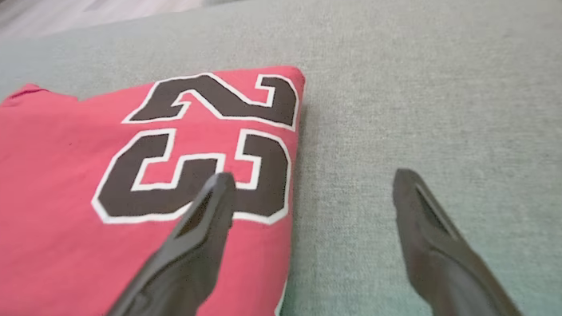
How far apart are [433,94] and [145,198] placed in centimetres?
15.0

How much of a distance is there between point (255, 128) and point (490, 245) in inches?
4.06

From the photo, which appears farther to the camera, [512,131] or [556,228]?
[512,131]

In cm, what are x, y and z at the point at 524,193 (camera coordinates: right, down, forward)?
(9.8, 1.4, 15.2)

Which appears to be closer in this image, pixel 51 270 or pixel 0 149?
pixel 51 270

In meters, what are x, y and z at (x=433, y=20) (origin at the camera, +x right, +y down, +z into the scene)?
(0.104, -0.094, 0.260)

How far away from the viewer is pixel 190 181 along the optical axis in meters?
0.153

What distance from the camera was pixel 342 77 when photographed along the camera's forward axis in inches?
9.14

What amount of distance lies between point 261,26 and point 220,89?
14.3 centimetres

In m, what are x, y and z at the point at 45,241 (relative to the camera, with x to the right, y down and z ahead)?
(-0.091, 0.032, 0.158)

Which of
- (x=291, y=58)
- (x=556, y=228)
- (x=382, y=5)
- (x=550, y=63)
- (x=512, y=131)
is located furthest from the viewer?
(x=382, y=5)

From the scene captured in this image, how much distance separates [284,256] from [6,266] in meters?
0.108

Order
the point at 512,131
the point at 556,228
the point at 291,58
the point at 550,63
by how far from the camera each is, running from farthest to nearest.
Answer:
1. the point at 291,58
2. the point at 550,63
3. the point at 512,131
4. the point at 556,228

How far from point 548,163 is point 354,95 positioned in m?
0.101

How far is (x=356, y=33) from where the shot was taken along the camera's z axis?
0.880 ft

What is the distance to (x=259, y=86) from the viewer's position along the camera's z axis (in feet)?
0.627

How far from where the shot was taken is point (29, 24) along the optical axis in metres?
1.754

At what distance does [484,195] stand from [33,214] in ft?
0.614

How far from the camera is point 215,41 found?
310 mm

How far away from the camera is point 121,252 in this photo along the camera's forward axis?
0.143 meters

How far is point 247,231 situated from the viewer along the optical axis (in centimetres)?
13.8

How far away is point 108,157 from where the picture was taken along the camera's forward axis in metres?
0.175

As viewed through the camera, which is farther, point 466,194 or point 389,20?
point 389,20
